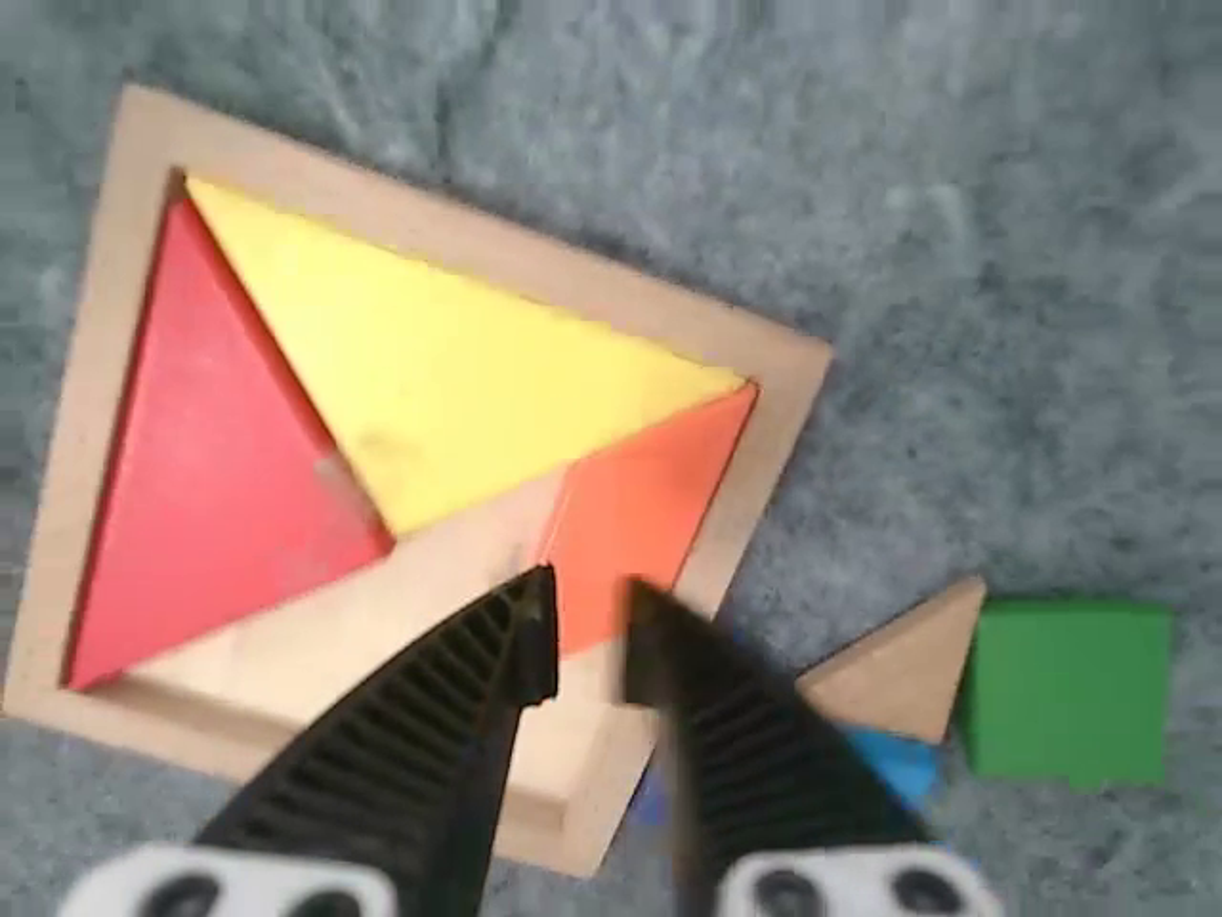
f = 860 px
Which sideways nudge to the green square at (x=1066, y=688) is the risky one with the large red triangle at (x=191, y=459) nearby, right or left from the camera's view?
left
If the large red triangle at (x=191, y=459) were pushed directly away from the green square at (x=1066, y=688), would it move to the right or left in the image?
left
If the large yellow triangle at (x=442, y=394) should be pushed away from the wood-coloured triangle at (x=909, y=667), do the fingers go on its left or right side in the camera image?
right
If a robot asked for the rightmost of the smaller orange triangle at (x=638, y=507) and the large yellow triangle at (x=442, y=394) picked the smaller orange triangle at (x=638, y=507), did it make a mistake?
no
